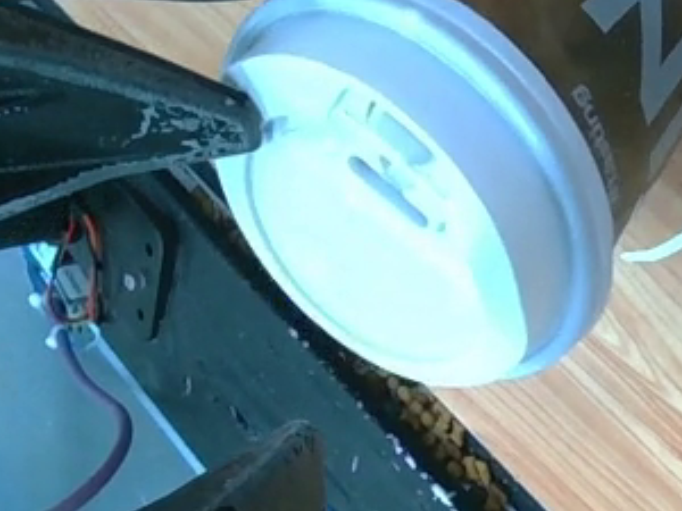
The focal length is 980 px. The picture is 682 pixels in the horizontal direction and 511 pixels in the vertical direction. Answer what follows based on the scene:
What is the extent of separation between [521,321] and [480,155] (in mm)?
30

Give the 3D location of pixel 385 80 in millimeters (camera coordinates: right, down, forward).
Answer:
(8, -29, 165)

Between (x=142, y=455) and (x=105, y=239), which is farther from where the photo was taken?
(x=142, y=455)

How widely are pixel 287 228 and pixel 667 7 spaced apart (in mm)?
98

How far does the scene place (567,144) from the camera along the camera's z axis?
164mm

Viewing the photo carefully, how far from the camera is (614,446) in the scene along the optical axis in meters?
0.289

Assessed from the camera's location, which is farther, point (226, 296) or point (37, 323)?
point (37, 323)

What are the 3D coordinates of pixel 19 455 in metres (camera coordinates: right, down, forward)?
(-0.218, 0.141, 0.733)

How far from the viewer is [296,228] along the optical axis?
0.653ft

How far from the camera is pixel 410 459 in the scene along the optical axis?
0.377 m

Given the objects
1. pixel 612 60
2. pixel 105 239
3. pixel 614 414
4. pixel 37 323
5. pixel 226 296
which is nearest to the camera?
pixel 612 60

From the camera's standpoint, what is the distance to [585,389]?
11.61 inches

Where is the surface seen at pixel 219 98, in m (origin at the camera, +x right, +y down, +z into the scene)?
(-0.020, -0.027, 0.183)

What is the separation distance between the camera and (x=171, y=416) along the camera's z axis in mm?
521

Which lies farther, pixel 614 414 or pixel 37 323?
pixel 37 323

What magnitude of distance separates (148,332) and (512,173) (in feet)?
1.212

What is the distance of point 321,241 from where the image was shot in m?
0.196

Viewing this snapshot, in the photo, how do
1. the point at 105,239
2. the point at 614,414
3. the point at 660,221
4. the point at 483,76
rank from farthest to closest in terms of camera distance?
the point at 105,239 → the point at 614,414 → the point at 660,221 → the point at 483,76

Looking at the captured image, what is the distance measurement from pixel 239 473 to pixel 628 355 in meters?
0.182

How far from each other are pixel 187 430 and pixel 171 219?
10.9 centimetres

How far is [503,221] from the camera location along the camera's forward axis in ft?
0.530

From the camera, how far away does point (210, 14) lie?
1.361ft

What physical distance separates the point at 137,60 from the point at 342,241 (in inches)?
1.85
